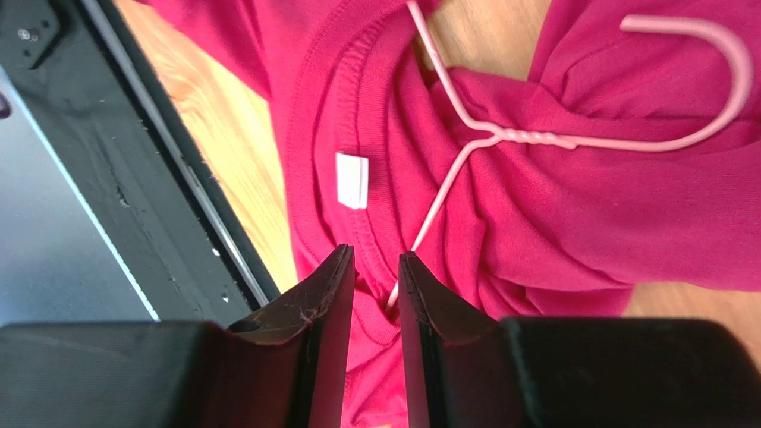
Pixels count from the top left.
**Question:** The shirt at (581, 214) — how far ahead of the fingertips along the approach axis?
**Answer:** 1.8 centimeters.

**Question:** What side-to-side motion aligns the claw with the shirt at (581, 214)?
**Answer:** 8.6 centimeters right.

